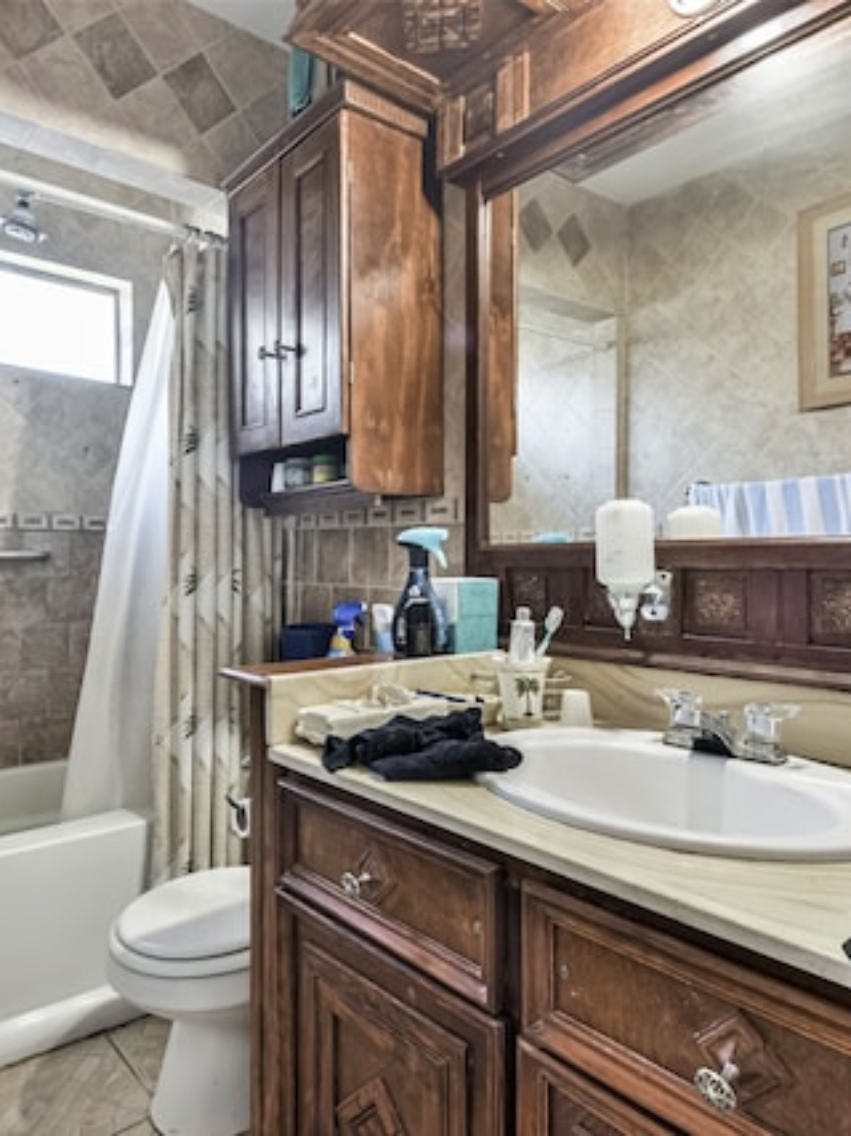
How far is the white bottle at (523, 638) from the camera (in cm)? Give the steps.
Edges: (523, 605), (521, 665)
Actual size ≈ 10.9 cm
Size in the image = sqrt((523 - 521)^2 + (665 - 605)^2) = 60 px
Focal length ≈ 720 px
Distance = focal length * actual size / size in the image = 720 * 10.9 / 60 = 130.8 cm
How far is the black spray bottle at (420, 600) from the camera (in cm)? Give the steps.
Edges: (419, 527), (420, 657)
Actual size ≈ 26.1 cm
Size in the image = sqrt((420 - 419)^2 + (657 - 527)^2) = 130 px
Distance = focal length * actual size / size in the image = 720 * 26.1 / 130 = 144.6 cm
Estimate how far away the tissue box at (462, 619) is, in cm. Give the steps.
Edges: (465, 576), (465, 654)
Actual size ≈ 16.0 cm
Size in the image = 654 - 576 = 78 px
Distance = focal length * actual size / size in the image = 720 * 16.0 / 78 = 147.7 cm
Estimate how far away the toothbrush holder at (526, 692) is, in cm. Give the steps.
Edges: (507, 657), (507, 727)
Actual size ≈ 12.6 cm
Size in the image = 727 - 657 = 70 px
Distance = focal length * actual size / size in the image = 720 * 12.6 / 70 = 129.6 cm
